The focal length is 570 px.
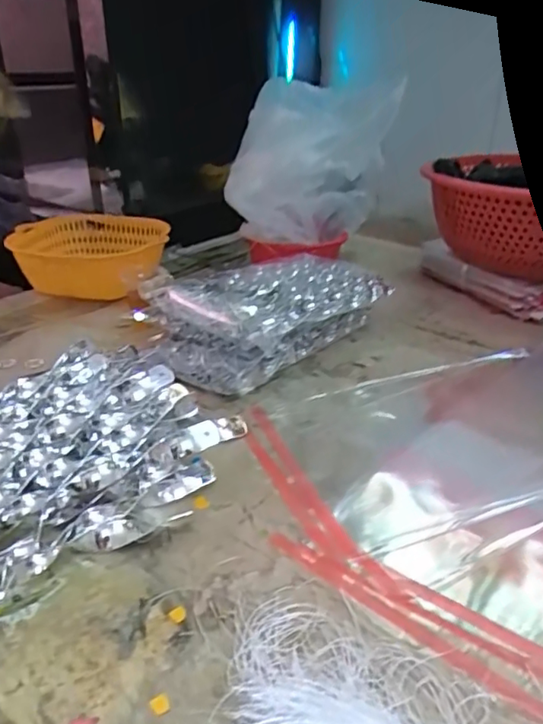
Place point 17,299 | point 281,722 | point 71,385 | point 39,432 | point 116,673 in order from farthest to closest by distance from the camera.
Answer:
point 17,299 → point 71,385 → point 39,432 → point 116,673 → point 281,722

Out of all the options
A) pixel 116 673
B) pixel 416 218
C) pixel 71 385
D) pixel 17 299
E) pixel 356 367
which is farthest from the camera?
pixel 416 218

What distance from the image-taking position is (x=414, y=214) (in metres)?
1.44

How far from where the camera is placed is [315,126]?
95.4cm

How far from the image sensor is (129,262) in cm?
87.4

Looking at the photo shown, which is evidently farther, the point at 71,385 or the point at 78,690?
the point at 71,385

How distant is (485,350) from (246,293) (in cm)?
35.0

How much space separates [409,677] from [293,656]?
74mm

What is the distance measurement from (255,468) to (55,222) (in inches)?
33.07

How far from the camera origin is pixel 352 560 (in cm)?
44.8

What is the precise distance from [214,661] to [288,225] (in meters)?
0.76

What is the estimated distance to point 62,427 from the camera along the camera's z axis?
504 mm

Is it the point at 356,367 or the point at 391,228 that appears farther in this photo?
the point at 391,228

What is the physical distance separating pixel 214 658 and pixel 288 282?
0.49m

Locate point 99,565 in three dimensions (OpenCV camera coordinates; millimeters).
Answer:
(-133, 157, 442)

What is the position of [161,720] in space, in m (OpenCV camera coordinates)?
(-0.065, 0.212, 0.339)

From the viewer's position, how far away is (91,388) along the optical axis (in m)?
0.54

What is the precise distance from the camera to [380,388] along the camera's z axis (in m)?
0.67

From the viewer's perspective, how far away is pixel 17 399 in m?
0.55

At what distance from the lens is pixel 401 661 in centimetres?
37.2

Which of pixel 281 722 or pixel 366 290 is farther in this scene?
pixel 366 290

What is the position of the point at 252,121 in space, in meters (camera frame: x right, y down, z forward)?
(-0.034, -0.419, 0.996)

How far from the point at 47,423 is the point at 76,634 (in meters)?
0.19
